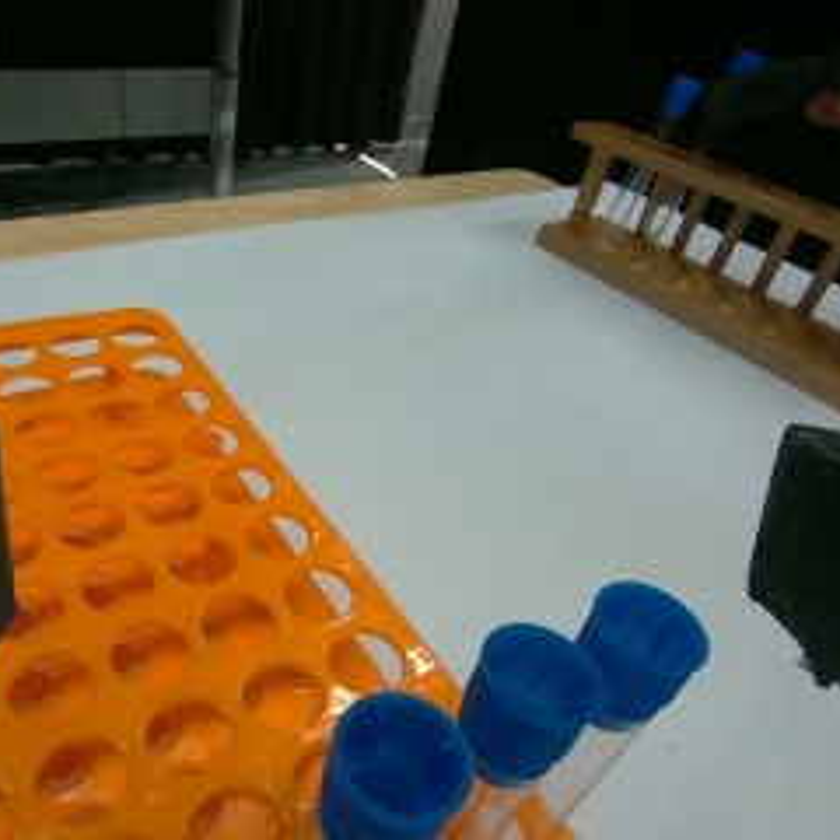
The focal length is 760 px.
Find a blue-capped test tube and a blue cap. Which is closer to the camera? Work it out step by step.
Blue-capped test tube: pixel (645, 642), depth ≈ 11.2 cm
Blue cap: pixel (397, 771), depth ≈ 8.8 cm
Depths: 8.8 < 11.2
Closer to the camera: blue cap
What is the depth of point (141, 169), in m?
2.260
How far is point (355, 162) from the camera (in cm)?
261.6
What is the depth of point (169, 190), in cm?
216.4
